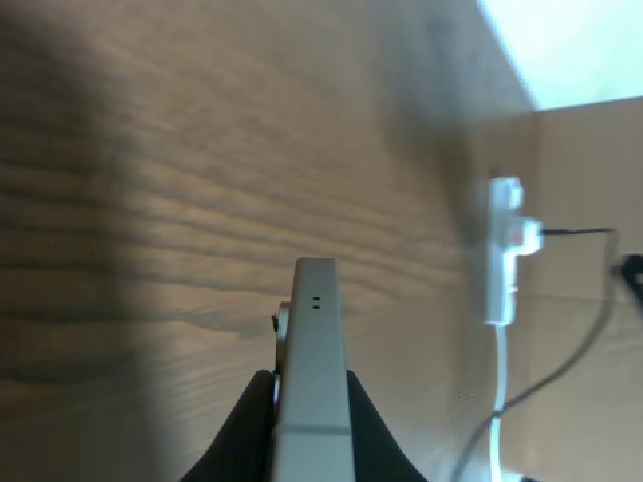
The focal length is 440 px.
Input: Quick check: how far is the point at column 399, row 375 from the point at column 119, row 85 (cm)? Number only.
Output: 30.9
Input: Estimate the distance that separates the point at column 294, row 328 and the point at column 565, row 338. In cm, please. Number only.
Output: 102.5
Input: So which is further, the point at column 173, row 315 or the point at column 565, row 338?
Output: point at column 565, row 338
Input: Guess how far the point at column 119, row 85 is from the lens. In cm, please. Number only.
Output: 15.4
Input: Which one is deeper in the image, the point at column 6, row 261 or the point at column 399, row 375?
Output: point at column 399, row 375
Input: Is the point at column 294, row 328 further away from the camera than the point at column 616, row 451? Return a boolean.
Output: false
Input: Could you work out the distance between the point at column 616, row 451 and the point at column 6, row 261 (cm)? Number only.
Output: 109.8
